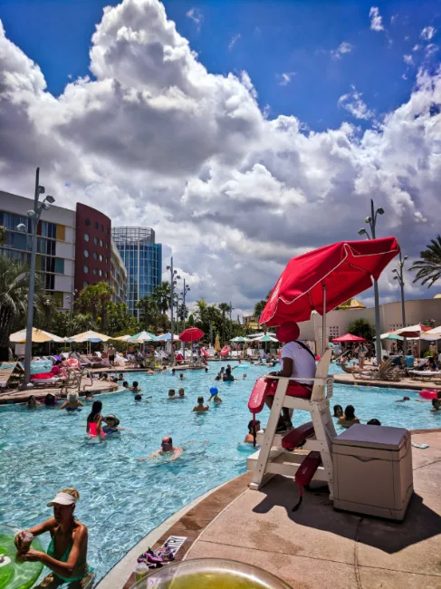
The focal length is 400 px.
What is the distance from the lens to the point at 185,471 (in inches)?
315

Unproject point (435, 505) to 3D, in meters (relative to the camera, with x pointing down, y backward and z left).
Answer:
(2.12, -4.03, -2.16)

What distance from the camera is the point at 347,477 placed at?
3.82 metres

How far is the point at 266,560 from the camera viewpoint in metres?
3.09

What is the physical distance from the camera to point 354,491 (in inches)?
150

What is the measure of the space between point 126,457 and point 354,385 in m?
13.5

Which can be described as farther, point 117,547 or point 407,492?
point 117,547

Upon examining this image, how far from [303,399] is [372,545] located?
1474mm

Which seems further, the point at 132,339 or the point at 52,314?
the point at 52,314

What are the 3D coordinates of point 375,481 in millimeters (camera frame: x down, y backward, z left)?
(1729, -3701, -1432)

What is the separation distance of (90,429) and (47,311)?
87.9 ft

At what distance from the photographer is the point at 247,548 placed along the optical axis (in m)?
3.26

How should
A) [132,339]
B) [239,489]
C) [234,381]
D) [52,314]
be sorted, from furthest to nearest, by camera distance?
[52,314] → [132,339] → [234,381] → [239,489]

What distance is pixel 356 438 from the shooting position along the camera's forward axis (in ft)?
12.8

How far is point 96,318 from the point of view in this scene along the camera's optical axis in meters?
56.3

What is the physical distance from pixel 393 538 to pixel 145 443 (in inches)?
308

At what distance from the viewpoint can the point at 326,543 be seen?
3.35 m

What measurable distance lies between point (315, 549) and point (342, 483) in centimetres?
77

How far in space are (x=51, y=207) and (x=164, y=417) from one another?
2097 inches

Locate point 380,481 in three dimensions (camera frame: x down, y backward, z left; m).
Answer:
(1.71, -3.67, -1.47)

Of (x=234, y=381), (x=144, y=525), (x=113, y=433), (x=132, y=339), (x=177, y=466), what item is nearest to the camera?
(x=144, y=525)

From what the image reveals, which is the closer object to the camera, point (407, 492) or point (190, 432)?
point (407, 492)

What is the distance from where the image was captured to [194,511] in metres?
4.17
